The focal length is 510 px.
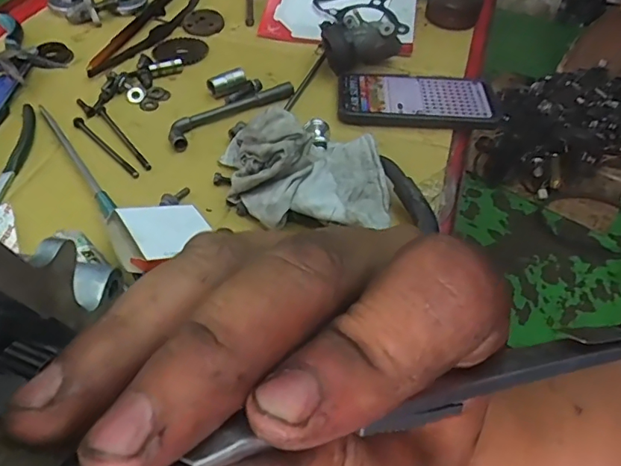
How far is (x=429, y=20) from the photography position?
0.69 m

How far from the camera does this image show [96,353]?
3.63 inches

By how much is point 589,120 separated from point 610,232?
47.8 centimetres

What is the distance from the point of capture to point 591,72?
2.04 meters

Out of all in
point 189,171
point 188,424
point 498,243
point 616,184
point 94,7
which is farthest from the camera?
point 616,184

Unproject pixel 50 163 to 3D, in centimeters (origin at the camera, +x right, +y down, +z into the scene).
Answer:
(-23.6, -6.3, 46.4)

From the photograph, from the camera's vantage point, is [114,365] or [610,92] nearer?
[114,365]

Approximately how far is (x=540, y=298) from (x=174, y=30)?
1.05m

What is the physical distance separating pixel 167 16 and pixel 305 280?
66.0 cm

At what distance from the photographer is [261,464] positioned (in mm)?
84

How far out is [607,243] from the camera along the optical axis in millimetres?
1433

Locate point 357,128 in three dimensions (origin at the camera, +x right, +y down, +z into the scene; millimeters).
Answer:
(48, -106, 521)

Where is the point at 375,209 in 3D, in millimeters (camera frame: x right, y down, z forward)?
(55, -20, 426)

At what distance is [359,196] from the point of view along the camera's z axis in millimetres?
432

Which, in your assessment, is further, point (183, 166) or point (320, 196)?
point (183, 166)

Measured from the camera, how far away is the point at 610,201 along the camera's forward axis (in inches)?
60.99

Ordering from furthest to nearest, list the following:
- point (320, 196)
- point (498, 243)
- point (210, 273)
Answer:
1. point (498, 243)
2. point (320, 196)
3. point (210, 273)

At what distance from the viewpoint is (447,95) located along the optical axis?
1.793 feet

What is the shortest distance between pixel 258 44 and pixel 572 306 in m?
1.03

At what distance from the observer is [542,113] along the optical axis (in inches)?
66.95

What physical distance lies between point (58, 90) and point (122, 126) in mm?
87

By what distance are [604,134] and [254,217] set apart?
167.1 cm

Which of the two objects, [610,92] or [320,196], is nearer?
[320,196]
